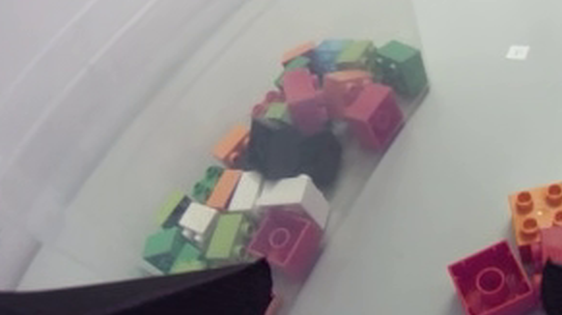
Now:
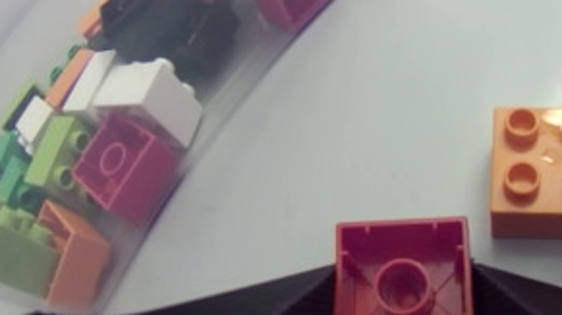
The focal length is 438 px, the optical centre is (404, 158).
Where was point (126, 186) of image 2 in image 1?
[294, 253]
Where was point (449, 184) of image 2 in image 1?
[491, 230]
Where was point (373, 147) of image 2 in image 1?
[444, 216]
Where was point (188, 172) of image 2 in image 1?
[326, 246]
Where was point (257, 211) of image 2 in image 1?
[378, 262]
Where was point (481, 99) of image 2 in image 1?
[503, 180]
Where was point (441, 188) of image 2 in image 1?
[487, 233]
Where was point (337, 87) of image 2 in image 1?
[415, 185]
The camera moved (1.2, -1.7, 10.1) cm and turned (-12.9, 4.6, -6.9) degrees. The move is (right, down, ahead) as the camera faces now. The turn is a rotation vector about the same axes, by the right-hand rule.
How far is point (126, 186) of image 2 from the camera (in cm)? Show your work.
Same point in image 1: (294, 253)
Lens distortion: too large to triangulate
Depth by eye ≈ 12.7 cm
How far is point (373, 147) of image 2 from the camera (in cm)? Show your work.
Same point in image 1: (444, 216)
Lens distortion: small
With the camera's turn undone = (444, 216) rotated by (12.9, -4.6, 6.9) degrees = (407, 119)
Disparity in x = 407 - 373 = 34 px
Pixels from centre = 407 - 404 = 3 px
Depth = (focal length × move right - pixels from centre × move ahead) / disparity = (438 × 1.2 - 3 × 10.1) / 34 = (525.6 - 30.3) / 34 = 495.3 / 34 = 14.6 cm
